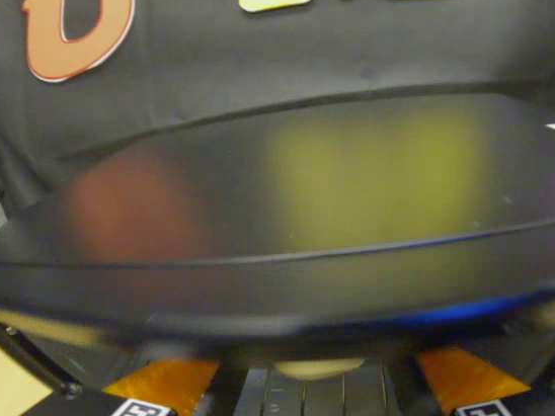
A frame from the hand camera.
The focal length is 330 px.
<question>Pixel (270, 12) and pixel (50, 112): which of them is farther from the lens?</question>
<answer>pixel (50, 112)</answer>
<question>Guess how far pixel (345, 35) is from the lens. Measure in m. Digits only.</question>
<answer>0.391</answer>
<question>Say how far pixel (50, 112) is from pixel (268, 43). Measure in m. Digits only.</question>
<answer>0.415</answer>
